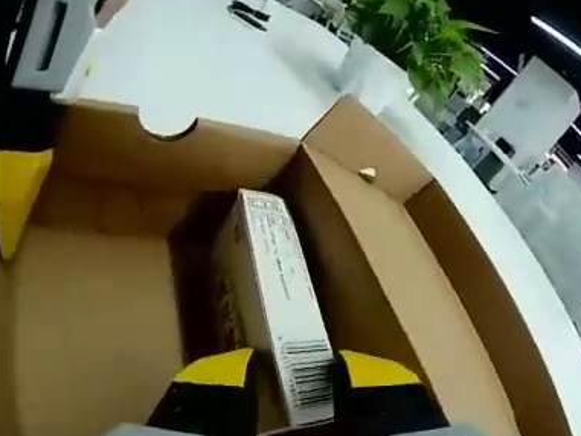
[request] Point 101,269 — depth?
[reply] About 6.1 inches.
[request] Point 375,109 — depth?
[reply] About 26.2 inches.
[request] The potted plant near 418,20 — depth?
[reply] About 19.2 inches.
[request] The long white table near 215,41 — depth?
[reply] About 19.6 inches.
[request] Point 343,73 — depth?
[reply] About 25.4 inches.
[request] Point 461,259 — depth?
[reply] About 9.5 inches.
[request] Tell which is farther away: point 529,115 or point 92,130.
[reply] Point 529,115, by depth.
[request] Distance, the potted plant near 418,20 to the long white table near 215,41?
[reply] Roughly 15.0 inches.
